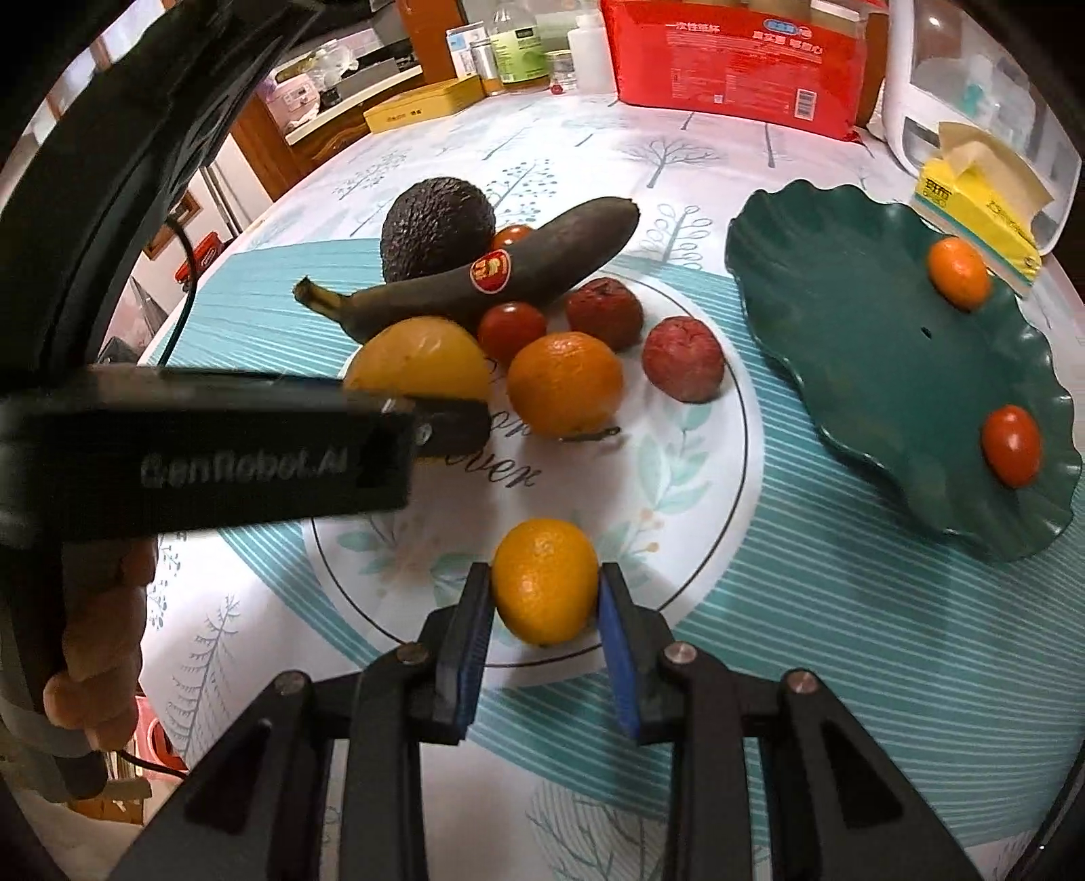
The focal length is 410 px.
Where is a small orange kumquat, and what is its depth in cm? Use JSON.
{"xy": [546, 579], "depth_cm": 10.4}
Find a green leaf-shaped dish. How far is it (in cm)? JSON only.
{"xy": [881, 353], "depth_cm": 13.9}
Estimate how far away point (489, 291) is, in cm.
16.2
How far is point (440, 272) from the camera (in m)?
0.175
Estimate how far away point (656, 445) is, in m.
0.147
